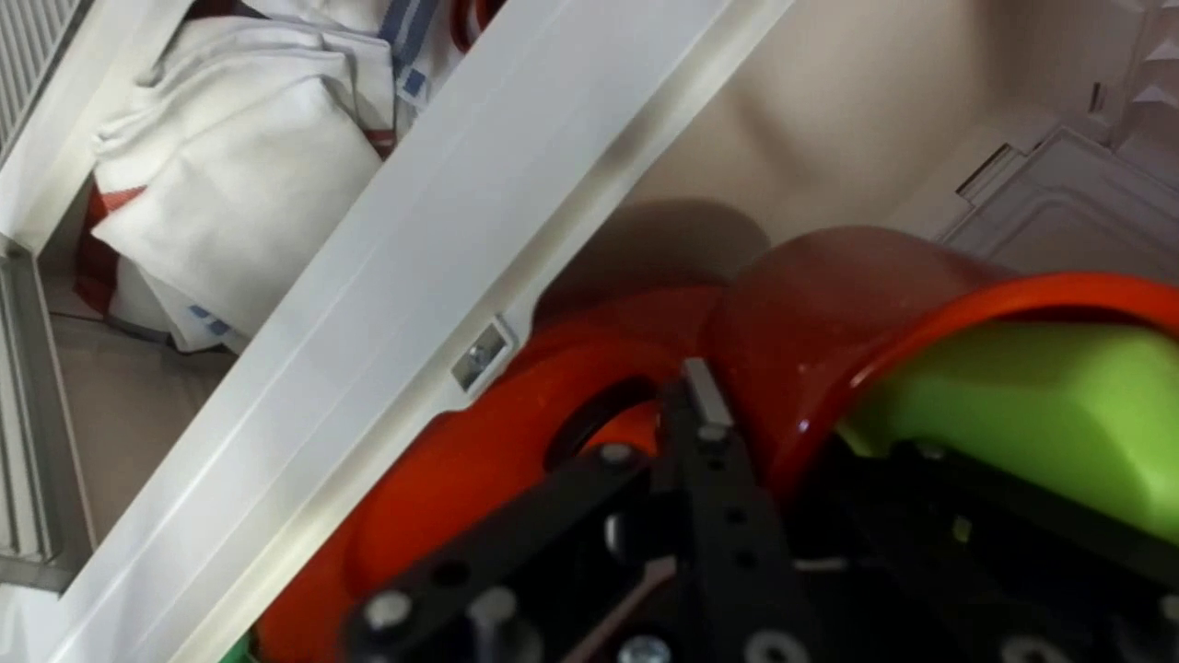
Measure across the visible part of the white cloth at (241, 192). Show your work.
Actual size ≈ 13.7 cm
Opposite edges: (171, 287), (323, 83)
Apparent size = √((323 - 171)² + (287 - 83)²) = 254 px
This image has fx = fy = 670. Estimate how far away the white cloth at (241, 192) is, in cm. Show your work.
Distance from the camera = focal length × actual size / apparent size = 670 × 13.7 / 254 = 36.1 cm
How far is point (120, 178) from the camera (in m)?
0.354
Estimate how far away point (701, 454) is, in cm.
12.3
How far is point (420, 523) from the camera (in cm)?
28.9
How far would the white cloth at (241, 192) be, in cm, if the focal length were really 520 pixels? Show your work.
Distance from the camera = focal length × actual size / apparent size = 520 × 13.7 / 254 = 28.0 cm
